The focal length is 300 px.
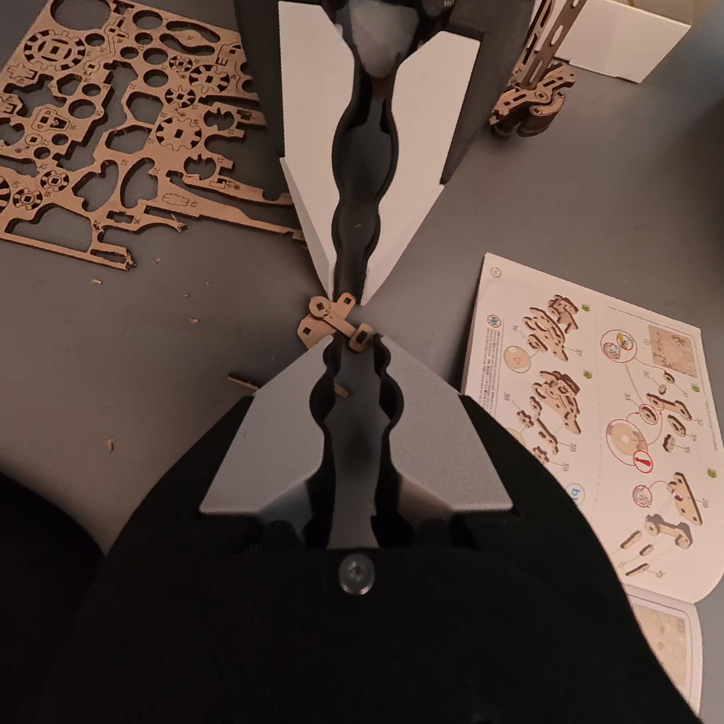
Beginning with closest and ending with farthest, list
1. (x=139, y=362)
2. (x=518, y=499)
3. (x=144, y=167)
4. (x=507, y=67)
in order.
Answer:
(x=518, y=499), (x=507, y=67), (x=139, y=362), (x=144, y=167)

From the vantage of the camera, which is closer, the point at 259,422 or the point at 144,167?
the point at 259,422

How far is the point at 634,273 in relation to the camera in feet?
0.623

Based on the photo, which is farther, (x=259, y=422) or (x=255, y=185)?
(x=255, y=185)

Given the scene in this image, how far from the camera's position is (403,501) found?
0.071 meters

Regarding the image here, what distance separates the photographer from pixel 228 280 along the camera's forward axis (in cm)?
15.7

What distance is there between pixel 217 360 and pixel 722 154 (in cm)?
37.3

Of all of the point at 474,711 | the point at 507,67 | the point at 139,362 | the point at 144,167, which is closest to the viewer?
the point at 474,711

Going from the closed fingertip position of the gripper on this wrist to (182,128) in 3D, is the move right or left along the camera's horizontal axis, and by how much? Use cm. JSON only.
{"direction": "left", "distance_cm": 9.8}

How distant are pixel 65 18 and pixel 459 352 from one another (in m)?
0.300

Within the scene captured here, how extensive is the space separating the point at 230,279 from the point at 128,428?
0.084m

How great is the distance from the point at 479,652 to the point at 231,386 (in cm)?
13.4

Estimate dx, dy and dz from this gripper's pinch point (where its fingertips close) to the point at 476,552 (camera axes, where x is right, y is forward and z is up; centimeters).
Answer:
(2.2, -10.0, -4.7)

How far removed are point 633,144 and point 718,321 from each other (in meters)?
0.133

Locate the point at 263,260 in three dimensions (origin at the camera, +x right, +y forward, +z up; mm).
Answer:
(-53, 162, 54)

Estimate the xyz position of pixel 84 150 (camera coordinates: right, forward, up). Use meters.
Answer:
(-0.148, 0.162, 0.113)

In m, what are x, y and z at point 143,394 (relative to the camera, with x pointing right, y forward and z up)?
(-0.101, 0.141, -0.015)

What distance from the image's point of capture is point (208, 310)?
153 mm

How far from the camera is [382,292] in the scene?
16.7 cm

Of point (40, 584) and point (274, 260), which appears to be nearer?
point (40, 584)

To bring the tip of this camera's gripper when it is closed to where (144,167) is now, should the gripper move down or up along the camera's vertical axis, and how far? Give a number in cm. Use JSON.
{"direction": "up", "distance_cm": 9.2}

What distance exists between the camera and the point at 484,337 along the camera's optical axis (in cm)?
16.0

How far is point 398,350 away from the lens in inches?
4.67

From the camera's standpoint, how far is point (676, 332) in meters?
0.182

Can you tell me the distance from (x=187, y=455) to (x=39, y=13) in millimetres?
285

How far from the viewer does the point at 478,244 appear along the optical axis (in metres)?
0.181

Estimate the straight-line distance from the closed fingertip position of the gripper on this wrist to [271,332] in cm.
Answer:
4.5
